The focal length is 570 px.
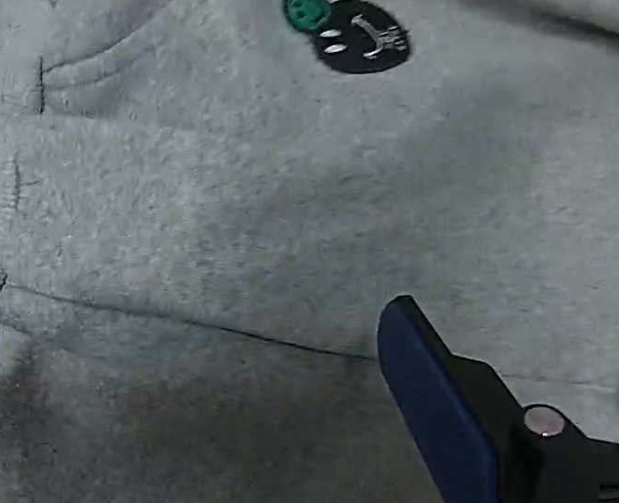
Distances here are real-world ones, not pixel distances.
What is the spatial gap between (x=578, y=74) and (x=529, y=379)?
0.379 feet

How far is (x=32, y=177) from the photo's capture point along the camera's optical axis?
0.167m

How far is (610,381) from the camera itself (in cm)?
16.9

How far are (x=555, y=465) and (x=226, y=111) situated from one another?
14.7cm

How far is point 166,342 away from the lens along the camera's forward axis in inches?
6.39

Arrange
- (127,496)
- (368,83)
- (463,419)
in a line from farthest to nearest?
(368,83), (127,496), (463,419)

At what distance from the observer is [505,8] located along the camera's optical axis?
0.657 feet

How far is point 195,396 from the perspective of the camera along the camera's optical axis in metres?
0.161

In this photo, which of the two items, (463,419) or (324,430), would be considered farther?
(324,430)

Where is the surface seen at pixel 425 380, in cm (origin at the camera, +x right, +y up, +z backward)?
(2.2, -2.4, -10.5)

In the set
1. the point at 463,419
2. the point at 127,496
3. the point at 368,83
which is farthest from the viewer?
the point at 368,83

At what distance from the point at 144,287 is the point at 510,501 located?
11.8 cm

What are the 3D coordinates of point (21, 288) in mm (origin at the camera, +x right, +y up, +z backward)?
(-86, -13, -159)

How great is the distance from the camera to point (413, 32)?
202 millimetres

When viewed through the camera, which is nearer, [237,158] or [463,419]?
[463,419]

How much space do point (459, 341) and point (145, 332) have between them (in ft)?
0.307

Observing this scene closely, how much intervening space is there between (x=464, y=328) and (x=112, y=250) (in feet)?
0.355

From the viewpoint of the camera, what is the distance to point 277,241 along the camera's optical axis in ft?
0.557

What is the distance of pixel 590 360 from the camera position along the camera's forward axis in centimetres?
17.1

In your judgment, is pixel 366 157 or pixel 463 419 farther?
pixel 366 157

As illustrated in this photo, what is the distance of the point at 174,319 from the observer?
16.2 cm

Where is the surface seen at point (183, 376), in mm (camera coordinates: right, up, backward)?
(-35, -37, -162)
